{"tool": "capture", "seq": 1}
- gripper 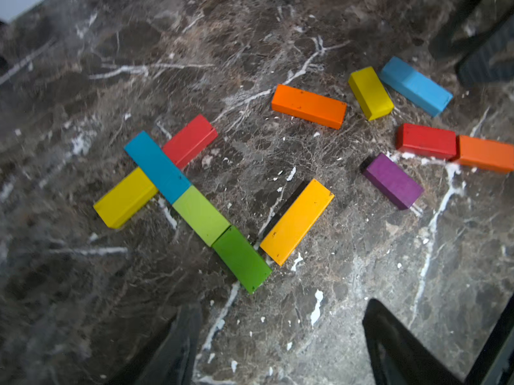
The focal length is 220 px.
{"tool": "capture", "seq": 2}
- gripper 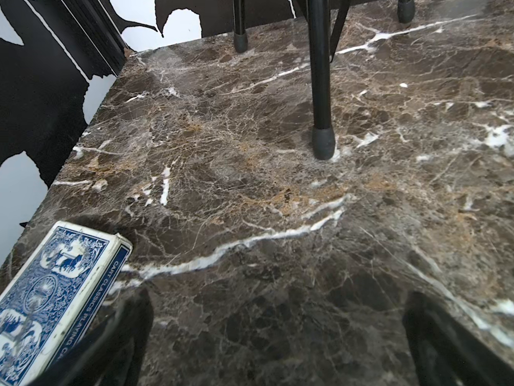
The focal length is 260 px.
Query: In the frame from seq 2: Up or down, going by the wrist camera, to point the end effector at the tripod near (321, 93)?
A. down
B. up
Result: B. up
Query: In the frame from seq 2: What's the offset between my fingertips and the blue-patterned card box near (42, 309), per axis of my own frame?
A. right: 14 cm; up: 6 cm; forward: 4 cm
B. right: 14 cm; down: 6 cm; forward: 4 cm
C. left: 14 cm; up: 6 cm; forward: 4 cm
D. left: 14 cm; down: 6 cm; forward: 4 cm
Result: D. left: 14 cm; down: 6 cm; forward: 4 cm
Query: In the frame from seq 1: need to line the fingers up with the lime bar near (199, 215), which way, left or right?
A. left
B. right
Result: A. left
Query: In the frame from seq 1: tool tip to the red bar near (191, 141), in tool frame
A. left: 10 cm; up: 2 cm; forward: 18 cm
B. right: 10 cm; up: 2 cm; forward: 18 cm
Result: A. left: 10 cm; up: 2 cm; forward: 18 cm
